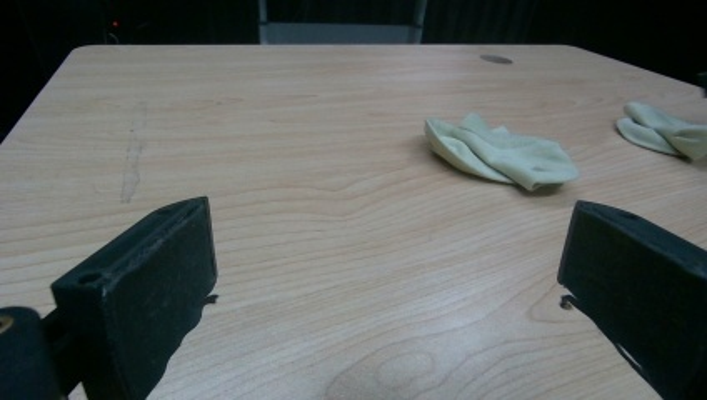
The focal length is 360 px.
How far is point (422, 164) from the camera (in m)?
0.268
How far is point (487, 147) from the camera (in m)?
0.277
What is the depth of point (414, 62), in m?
0.501
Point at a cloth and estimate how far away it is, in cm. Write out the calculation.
Location: (507, 157)
Edge pixels: (425, 127), (573, 179)
Apparent size = √((573 - 425)² + (179 - 127)²) = 157 px
Actual size ≈ 10.6 cm
Distance = focal length × actual size / apparent size = 360 × 10.6 / 157 = 24.3 cm
